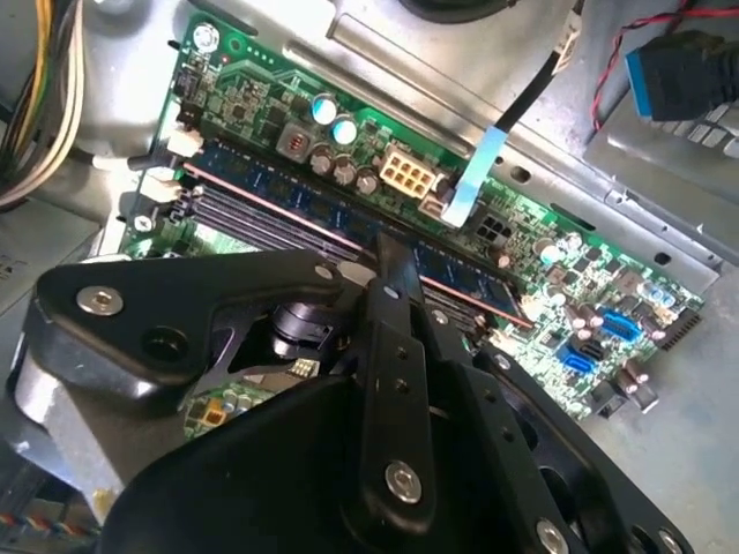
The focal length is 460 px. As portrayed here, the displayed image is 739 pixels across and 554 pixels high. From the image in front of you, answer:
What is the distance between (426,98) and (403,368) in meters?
0.117

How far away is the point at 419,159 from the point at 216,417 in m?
0.155

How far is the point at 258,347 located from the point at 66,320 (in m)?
0.045

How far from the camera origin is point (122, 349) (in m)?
0.065

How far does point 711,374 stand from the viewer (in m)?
0.200

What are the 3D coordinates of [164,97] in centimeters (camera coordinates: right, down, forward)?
(-7.3, -6.4, 16.2)

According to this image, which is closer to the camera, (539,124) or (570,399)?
(539,124)

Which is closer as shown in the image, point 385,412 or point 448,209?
point 385,412

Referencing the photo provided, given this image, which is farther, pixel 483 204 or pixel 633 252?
pixel 633 252

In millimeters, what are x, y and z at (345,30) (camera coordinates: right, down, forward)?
(-8, -86, 159)

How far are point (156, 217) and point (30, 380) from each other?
10.2cm

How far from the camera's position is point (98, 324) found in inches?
2.62

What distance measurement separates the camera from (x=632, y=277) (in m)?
0.198

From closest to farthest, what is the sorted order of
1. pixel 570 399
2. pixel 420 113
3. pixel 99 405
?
pixel 99 405 < pixel 420 113 < pixel 570 399

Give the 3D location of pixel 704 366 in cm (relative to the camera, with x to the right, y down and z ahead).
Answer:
(15.2, 4.1, 20.4)

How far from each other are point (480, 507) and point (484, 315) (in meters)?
0.133

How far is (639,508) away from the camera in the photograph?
0.273 ft

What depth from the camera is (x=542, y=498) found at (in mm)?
70

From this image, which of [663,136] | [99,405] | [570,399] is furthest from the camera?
[570,399]

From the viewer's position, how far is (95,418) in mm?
64

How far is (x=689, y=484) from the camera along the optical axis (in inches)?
7.50

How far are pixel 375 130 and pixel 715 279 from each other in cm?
17.7

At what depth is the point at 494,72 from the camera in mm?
170
